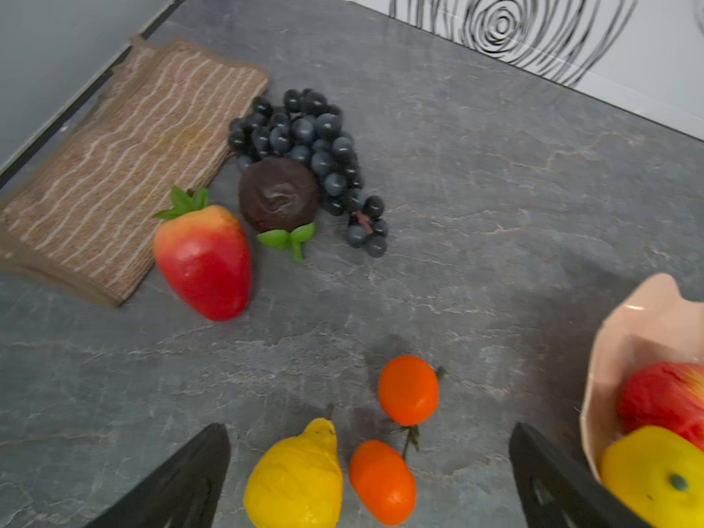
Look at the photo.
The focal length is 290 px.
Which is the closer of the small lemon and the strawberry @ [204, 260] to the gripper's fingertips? the small lemon
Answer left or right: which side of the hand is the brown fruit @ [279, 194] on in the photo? left
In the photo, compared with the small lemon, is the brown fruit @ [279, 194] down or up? up
